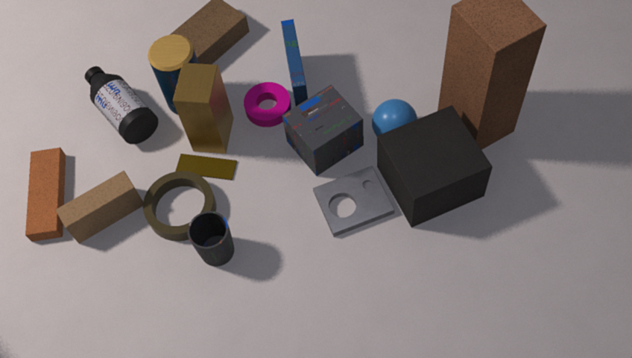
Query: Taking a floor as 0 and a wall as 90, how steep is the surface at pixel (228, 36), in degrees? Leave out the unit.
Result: 89
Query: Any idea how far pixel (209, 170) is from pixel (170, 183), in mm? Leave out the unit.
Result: 60
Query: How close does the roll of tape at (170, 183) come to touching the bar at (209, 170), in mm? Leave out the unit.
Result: 7
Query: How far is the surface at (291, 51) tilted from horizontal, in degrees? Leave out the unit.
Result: 0
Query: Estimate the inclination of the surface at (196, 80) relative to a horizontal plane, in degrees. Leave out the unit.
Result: 0
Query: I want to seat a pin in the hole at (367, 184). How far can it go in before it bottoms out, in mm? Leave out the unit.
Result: 3
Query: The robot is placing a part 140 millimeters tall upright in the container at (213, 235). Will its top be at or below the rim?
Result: no
